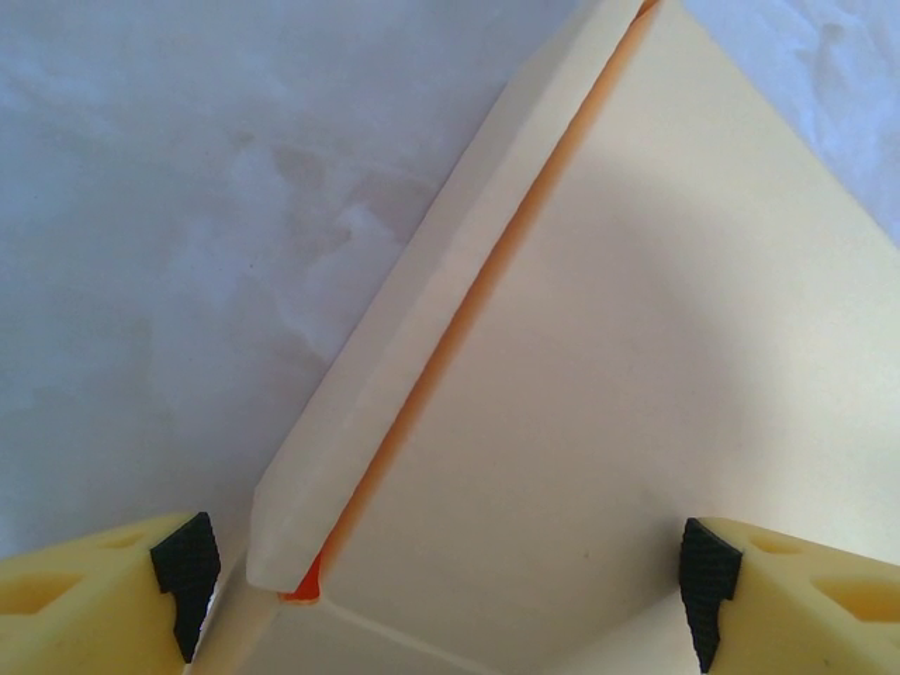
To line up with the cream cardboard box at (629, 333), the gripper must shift right.
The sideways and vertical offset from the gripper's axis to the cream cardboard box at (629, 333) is 0.03 meters to the right and 0.04 meters up.
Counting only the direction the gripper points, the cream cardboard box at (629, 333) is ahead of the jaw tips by 0.01 meters.
